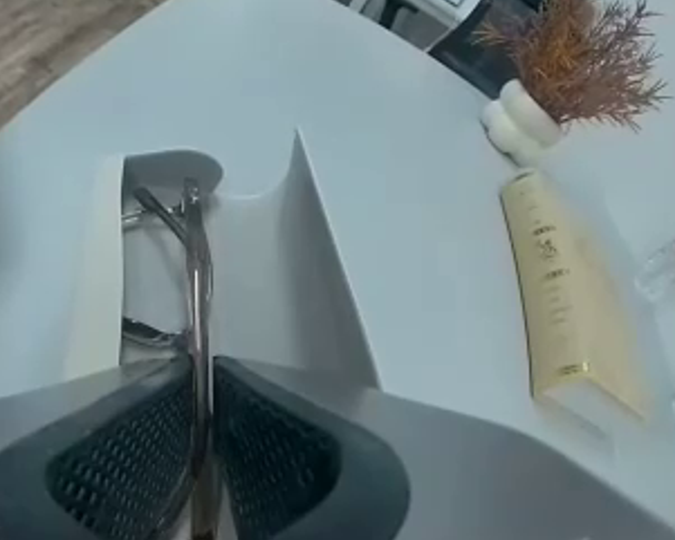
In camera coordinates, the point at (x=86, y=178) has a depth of 12 cm.
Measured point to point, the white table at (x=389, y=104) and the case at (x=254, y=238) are 26 cm apart.
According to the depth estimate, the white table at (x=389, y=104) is 34 cm from the camera.
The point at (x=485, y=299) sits 27 cm from the camera.
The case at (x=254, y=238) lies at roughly 16 cm from the camera.
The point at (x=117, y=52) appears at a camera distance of 16 cm.
